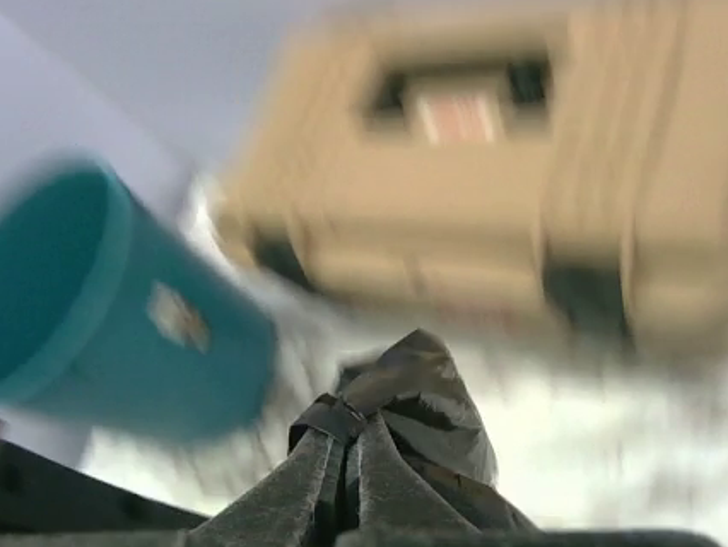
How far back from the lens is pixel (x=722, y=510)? Estimated at 490 mm.
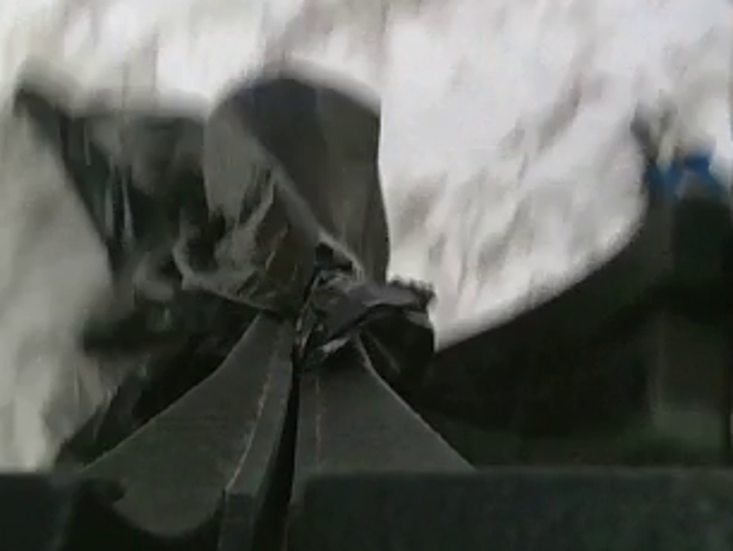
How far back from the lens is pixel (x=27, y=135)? Estimated at 449 mm.
